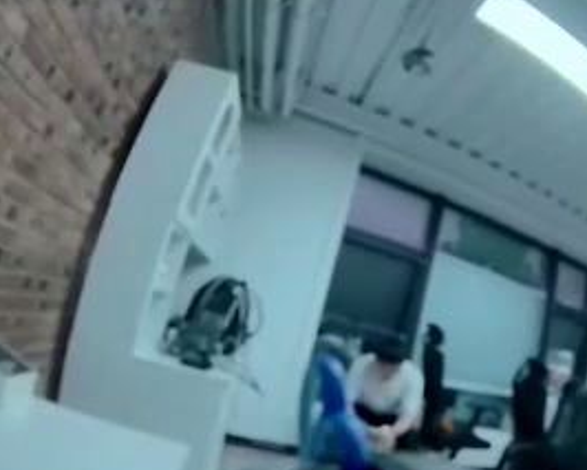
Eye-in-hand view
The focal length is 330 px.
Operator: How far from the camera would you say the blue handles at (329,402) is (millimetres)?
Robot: Approximately 104mm.
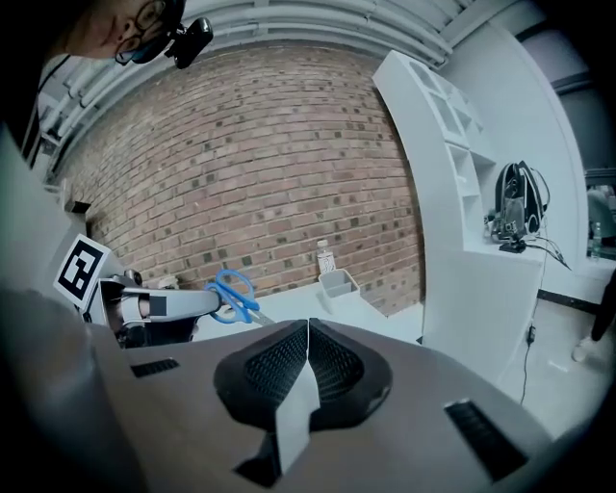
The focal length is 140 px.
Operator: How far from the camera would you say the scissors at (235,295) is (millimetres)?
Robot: Approximately 170mm.
